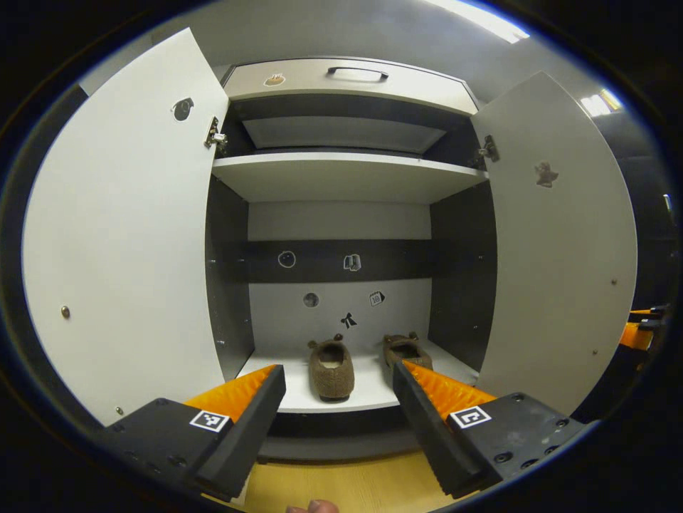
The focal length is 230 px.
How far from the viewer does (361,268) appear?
58.7 centimetres

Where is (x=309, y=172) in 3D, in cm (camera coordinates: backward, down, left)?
(-36.8, -16.5, 5.5)

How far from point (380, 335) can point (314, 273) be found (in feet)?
0.874

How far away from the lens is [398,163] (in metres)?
0.330

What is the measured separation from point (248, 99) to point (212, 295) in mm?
411

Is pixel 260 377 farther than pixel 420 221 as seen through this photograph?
No

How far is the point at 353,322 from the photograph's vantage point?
1.905 feet

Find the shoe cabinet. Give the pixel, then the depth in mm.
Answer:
(343,177), 401 mm

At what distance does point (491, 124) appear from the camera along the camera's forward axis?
0.279m

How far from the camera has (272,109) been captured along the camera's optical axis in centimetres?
35.0

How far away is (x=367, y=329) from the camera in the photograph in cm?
58.4

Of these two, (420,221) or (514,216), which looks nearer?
(514,216)

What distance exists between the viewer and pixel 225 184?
383 millimetres

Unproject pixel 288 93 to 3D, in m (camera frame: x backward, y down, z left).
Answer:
(-0.304, -0.336, 0.093)

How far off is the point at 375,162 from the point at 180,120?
288mm

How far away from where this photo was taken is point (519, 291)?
0.267 meters

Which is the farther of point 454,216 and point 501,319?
point 454,216

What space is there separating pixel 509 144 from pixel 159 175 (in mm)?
485
